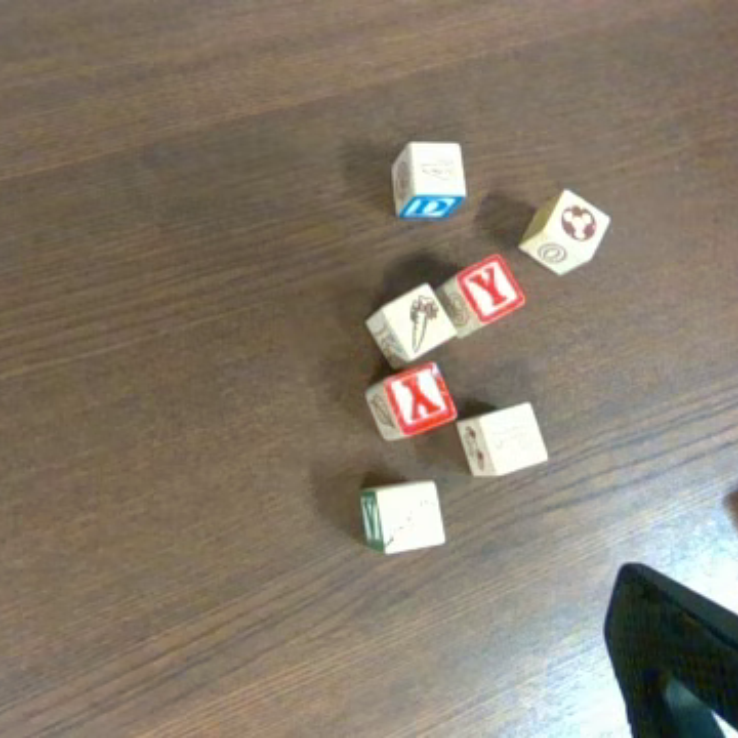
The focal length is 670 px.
Q1. distance from camera to the pale cube at (400, 505)?
A1. It's roughly 12.5 inches from the lens.

Q2. teleop here, will the pale cube at (400, 505) fit between the pads at 0.6 inches open? Reply YES or NO.
A2. NO

